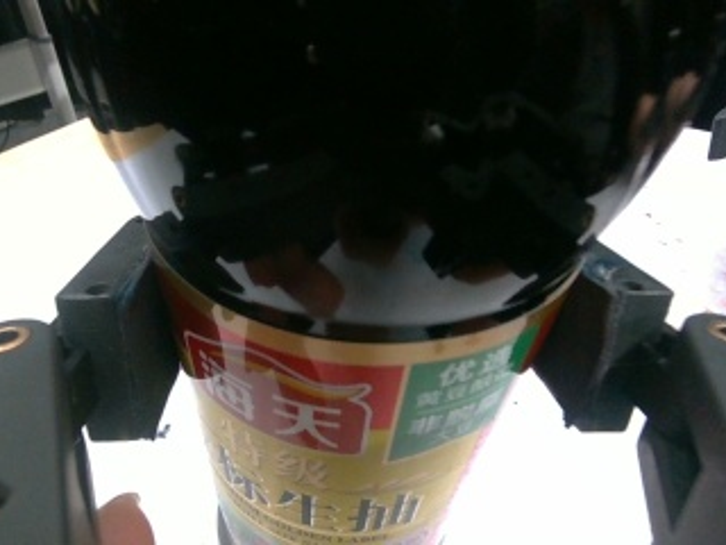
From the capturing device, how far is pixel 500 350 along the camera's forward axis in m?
0.070

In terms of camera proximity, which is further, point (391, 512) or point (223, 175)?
point (391, 512)

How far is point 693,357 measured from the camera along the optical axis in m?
0.072

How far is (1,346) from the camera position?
0.067 metres

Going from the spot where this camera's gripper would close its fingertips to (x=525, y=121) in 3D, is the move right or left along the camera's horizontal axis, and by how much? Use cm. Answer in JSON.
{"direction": "right", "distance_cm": 2.0}

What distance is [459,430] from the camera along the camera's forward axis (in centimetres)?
7.7

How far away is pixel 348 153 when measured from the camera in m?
0.048

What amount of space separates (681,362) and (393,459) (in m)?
0.044

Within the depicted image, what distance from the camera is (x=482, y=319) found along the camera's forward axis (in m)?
0.065

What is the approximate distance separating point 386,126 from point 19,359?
59 mm

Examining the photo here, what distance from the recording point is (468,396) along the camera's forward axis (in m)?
0.072

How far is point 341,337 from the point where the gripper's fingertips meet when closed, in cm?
4.7

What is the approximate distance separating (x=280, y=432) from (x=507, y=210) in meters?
0.046

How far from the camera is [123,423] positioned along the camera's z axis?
3.16 inches

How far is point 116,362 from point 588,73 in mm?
74

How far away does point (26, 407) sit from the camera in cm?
5.8

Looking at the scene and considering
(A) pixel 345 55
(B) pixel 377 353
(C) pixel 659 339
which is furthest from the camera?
(C) pixel 659 339

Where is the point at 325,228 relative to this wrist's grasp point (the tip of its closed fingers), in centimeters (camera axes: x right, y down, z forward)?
(0.1, 0.0, -5.4)

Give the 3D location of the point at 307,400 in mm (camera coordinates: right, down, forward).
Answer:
(-8, 18, 69)

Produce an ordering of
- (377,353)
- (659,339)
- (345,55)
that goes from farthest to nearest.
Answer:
(659,339), (377,353), (345,55)

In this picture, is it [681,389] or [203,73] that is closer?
[203,73]

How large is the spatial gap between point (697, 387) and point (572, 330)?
0.072 feet

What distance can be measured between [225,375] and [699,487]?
2.50 inches

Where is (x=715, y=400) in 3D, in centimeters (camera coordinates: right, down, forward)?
(4.4, 1.6, 6.5)

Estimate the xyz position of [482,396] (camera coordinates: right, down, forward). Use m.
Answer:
(0.017, 0.018, 0.074)
